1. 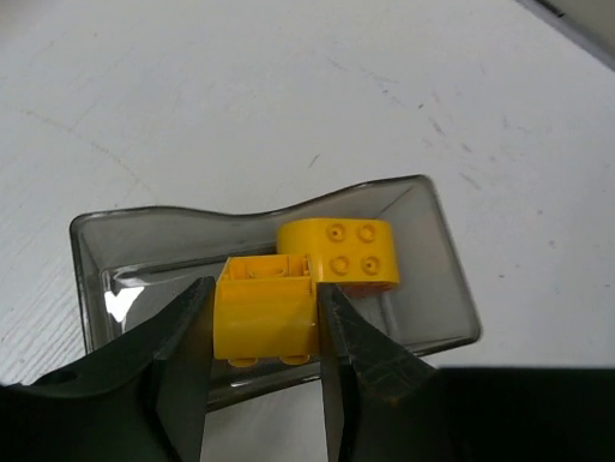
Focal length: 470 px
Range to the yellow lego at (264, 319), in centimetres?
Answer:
13.4 cm
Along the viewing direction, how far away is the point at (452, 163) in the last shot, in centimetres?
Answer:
32.1 cm
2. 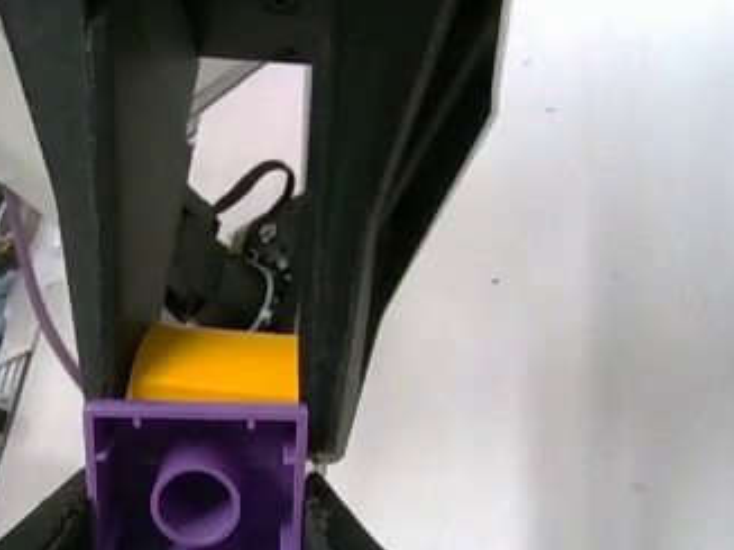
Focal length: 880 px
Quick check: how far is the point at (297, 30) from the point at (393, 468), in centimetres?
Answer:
37.1 cm
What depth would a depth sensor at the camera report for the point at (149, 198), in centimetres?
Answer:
15.3 cm
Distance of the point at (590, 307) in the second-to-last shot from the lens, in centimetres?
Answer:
31.9 cm
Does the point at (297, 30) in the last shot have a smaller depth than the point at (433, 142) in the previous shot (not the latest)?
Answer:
Yes
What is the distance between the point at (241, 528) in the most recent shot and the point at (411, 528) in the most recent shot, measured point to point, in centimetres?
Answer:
36.2 cm
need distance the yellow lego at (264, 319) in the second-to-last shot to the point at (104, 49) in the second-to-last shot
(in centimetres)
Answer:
21.3 cm
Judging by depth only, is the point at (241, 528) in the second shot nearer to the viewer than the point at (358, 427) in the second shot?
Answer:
Yes
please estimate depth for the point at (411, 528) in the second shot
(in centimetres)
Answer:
47.5 cm
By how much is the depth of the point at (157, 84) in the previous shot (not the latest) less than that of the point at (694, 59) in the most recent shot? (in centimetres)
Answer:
23.2 cm
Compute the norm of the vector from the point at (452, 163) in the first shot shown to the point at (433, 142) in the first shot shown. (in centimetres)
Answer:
1.9 cm
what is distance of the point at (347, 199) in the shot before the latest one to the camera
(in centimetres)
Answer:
22.4 cm
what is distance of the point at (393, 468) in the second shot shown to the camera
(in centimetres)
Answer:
50.7 cm
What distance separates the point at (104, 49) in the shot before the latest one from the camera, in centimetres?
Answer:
26.7 cm
